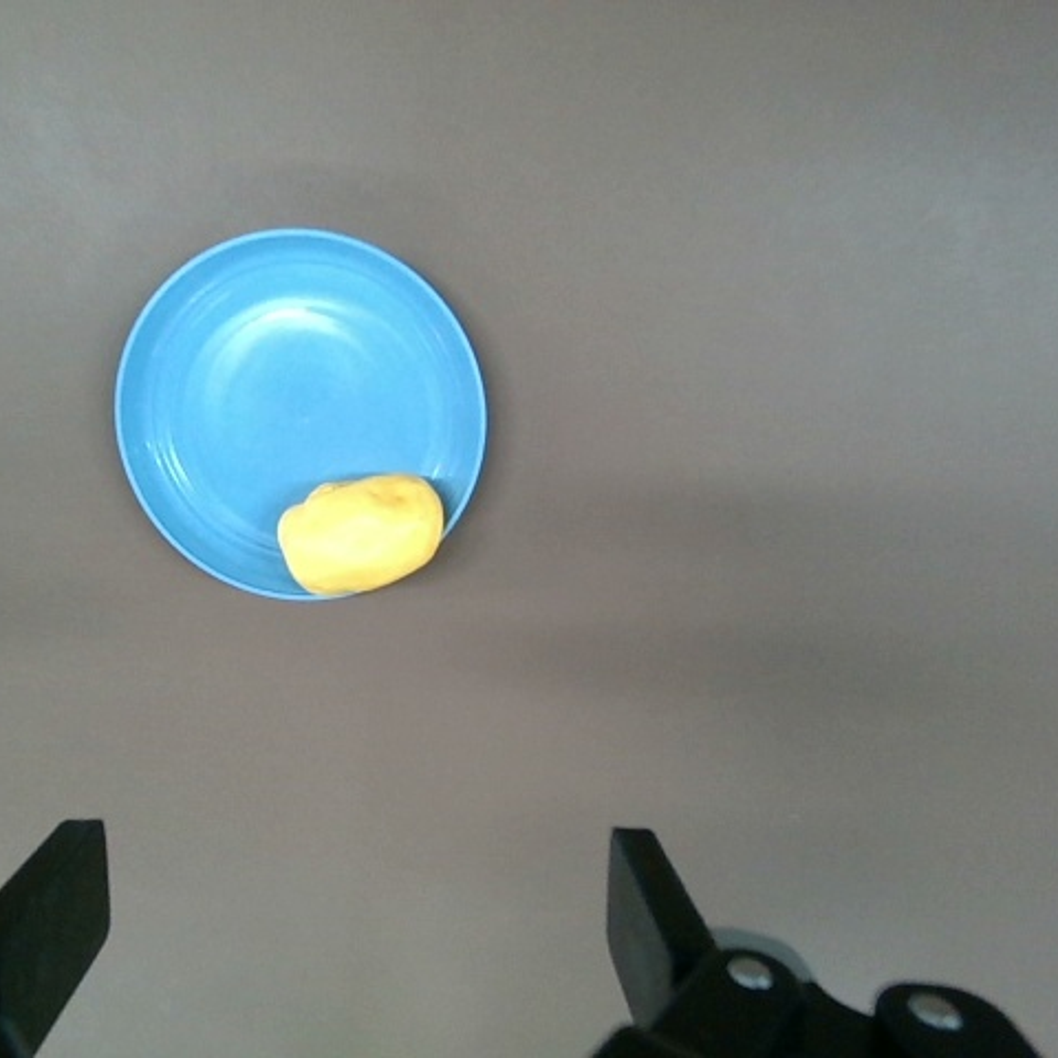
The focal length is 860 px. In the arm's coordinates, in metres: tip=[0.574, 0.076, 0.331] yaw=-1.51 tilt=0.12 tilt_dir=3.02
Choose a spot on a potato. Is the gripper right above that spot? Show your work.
Potato: pixel (364, 534)
Where the gripper would land: (407, 516)
Gap right in the image ≈ -0.023 m
Gap up in the image ≈ -0.008 m
Image right, in the arm's axes = (cos(yaw), sin(yaw)) = (cos(-1.51), sin(-1.51)) = (0.061, -0.998)
Image up, in the arm's axes = (-sin(yaw), cos(yaw)) = (0.998, 0.061)
Move = gap right * image right + gap up * image up = -0.023 * (0.061, -0.998) + (-0.008) * (0.998, 0.061) = (-0.009, 0.022) m
Goal = tip + move = (0.574, 0.076) + (-0.009, 0.022) = (0.565, 0.098) m
Length of the move = sqrt((-0.009)^2 + 0.022^2) = 0.024 m
Lined up (within 0.02 m)? 0.024 >= 0.02, so no
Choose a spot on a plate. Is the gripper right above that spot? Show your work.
Plate: pixel (296, 362)
Where the gripper would land: (407, 516)
Gap right in the image ≈ -0.061 m
Gap up in the image ≈ 0.078 m
Image right, in the arm's axes = (cos(yaw), sin(yaw)) = (cos(-1.51), sin(-1.51)) = (0.061, -0.998)
Image up, in the arm's axes = (-sin(yaw), cos(yaw)) = (0.998, 0.061)
Move = gap right * image right + gap up * image up = -0.061 * (0.061, -0.998) + 0.078 * (0.998, 0.061) = (0.074, 0.066) m
Goal = tip + move = (0.574, 0.076) + (0.074, 0.066) = (0.648, 0.142) m
Length of the move = sqrt(0.074^2 + 0.066^2) = 0.099 m
Lined up (within 0.02 m)? 0.099 >= 0.02, so no
